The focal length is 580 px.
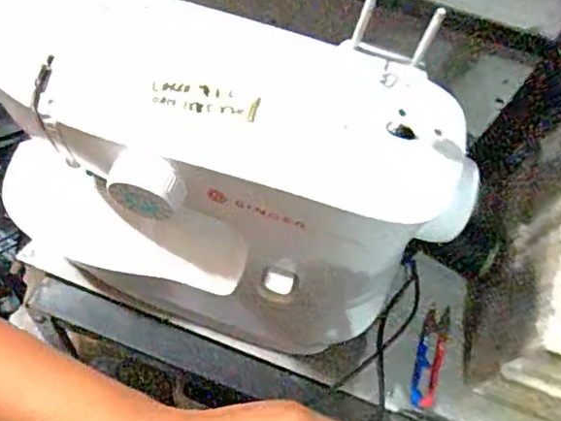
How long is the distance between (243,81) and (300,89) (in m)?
0.04

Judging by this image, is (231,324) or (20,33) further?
(231,324)

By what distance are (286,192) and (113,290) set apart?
0.930ft

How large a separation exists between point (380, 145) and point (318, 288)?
0.13m

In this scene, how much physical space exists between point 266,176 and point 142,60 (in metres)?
0.11

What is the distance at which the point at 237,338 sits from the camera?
1.832ft

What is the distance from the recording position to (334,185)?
13.44 inches

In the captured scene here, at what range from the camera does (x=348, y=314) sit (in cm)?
45.9

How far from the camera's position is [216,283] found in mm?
495

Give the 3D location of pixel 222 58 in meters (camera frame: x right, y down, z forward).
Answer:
(-0.037, -0.096, 0.363)

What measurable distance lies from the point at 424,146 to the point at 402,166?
2.0cm

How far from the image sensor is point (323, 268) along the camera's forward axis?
0.41 m

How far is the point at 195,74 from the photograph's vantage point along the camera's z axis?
356 millimetres

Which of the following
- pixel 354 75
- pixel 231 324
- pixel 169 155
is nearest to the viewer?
pixel 169 155

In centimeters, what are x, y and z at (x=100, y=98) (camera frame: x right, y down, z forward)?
(-11.2, -7.0, 35.2)

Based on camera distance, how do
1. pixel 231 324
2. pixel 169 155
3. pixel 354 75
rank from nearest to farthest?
pixel 169 155 → pixel 354 75 → pixel 231 324

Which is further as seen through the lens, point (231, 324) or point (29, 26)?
point (231, 324)

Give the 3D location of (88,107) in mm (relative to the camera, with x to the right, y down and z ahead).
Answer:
(-119, -64, 351)

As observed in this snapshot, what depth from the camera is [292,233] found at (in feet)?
1.27

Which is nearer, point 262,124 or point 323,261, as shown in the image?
point 262,124

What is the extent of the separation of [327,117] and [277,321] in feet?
0.69

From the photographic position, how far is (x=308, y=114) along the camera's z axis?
0.36 meters

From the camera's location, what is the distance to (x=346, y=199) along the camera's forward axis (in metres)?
0.34
